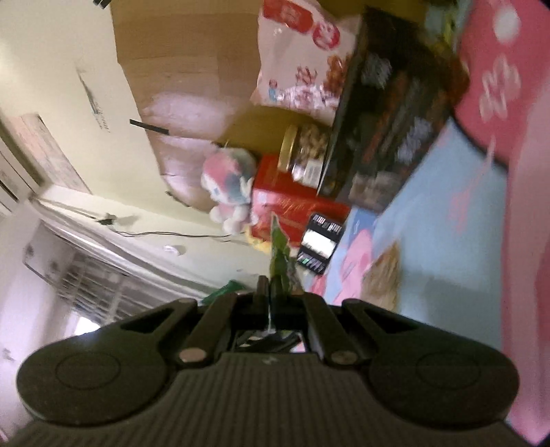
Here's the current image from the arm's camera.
Check whether pixel <317, 78> lies at a greater depth than pixel <305, 187>. (yes/no) Answer: no
i need the depth for pixel <152, 261>
Report lengths in inches. Tell me briefly. Answer: 46.5 in or so.
Camera distance of pixel <314, 65>, in inches? Answer in a sentence. Answer: I'd estimate 12.1 in.
Please compute the straight-line distance between pixel <305, 187> and pixel <317, 78>. Report lengths in inches. Tell me briefly. Answer: roughly 8.9 in
